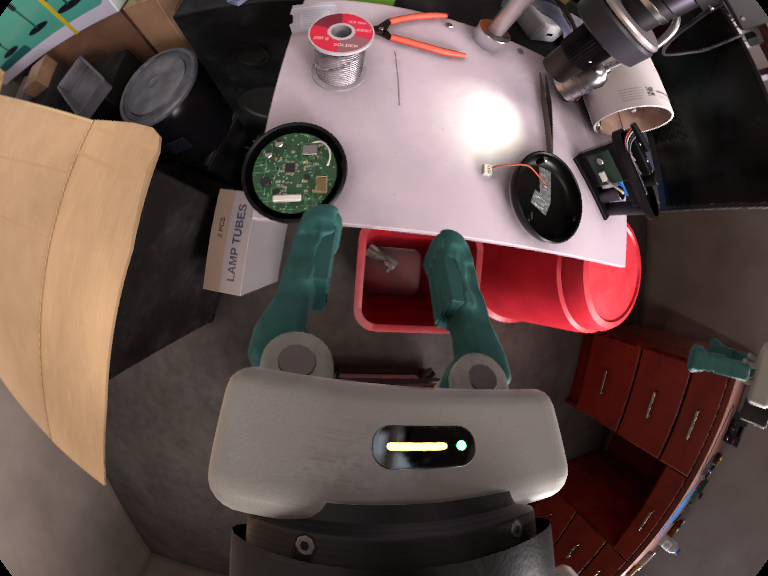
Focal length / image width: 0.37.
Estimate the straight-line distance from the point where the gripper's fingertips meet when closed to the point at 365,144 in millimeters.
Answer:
141

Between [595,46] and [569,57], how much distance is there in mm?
24

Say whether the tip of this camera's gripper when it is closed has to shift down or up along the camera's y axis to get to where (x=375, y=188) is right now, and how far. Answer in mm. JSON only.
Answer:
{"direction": "up", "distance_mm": 61}

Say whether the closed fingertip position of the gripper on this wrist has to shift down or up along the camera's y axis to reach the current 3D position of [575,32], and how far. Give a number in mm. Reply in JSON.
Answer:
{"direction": "up", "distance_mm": 147}

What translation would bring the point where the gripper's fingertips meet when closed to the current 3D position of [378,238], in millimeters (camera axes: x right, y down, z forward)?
(-15, -110, 621)

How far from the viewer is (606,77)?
131 mm

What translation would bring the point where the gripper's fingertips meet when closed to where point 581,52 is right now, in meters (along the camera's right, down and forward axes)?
(0.129, -0.134, -0.014)

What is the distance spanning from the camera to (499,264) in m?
0.774

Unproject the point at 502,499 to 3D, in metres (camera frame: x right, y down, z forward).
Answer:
(0.021, 0.037, 0.037)

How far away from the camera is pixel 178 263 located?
1.553ft

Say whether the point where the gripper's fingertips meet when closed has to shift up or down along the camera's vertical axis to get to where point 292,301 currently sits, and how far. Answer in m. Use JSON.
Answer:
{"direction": "down", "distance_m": 0.025}

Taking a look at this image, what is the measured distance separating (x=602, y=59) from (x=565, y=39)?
3.0 centimetres

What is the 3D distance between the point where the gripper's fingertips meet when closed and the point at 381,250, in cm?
77.5

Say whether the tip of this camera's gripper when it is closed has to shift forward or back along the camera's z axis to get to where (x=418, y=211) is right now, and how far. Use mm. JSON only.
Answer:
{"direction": "forward", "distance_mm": 111}

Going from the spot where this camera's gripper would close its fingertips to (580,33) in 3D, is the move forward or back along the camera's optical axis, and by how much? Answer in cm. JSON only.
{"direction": "back", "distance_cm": 2.4}

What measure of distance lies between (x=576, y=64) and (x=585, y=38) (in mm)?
24

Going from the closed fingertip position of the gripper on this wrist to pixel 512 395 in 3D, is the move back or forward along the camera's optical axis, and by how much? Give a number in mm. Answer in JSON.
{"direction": "back", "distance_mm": 66}

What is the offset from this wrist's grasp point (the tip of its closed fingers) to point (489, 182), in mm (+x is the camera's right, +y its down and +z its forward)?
(98, -78, 120)

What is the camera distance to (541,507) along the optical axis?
3.361 feet

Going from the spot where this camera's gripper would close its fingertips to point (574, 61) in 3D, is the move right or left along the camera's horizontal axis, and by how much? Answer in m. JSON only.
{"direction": "right", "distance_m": 0.129}
